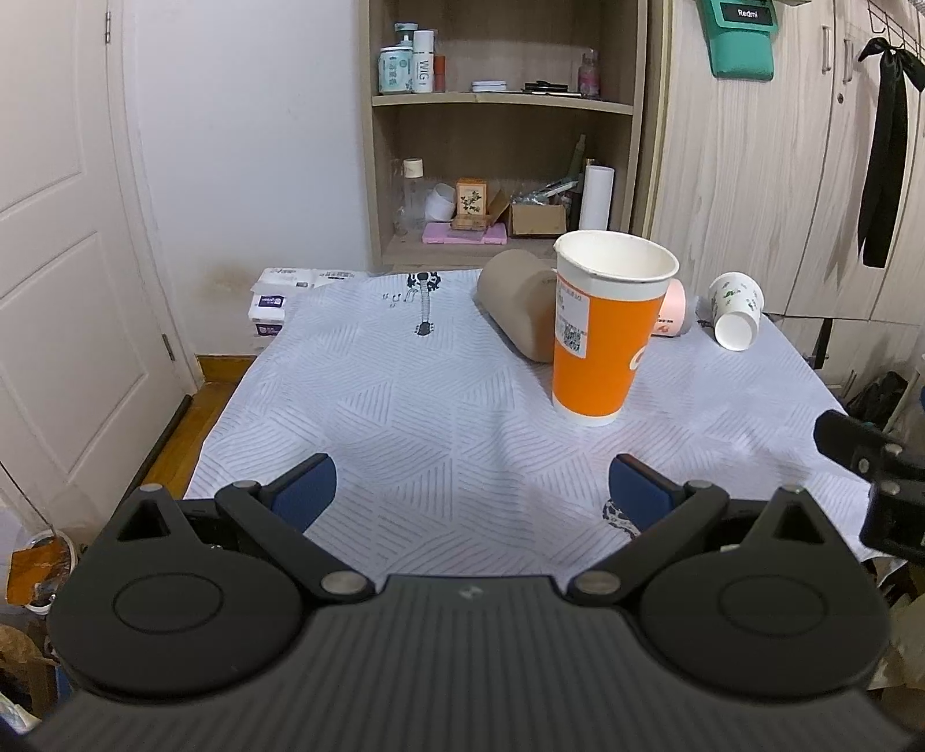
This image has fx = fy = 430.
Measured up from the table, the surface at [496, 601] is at 0.170 m.
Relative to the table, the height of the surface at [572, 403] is 0.016 m.
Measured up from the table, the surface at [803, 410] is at 0.000 m.
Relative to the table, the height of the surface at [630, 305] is 0.110 m.
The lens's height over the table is 0.231 m.
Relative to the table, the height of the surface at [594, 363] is 0.060 m.
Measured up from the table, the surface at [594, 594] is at 0.169 m.
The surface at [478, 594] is 0.169 m above the table.
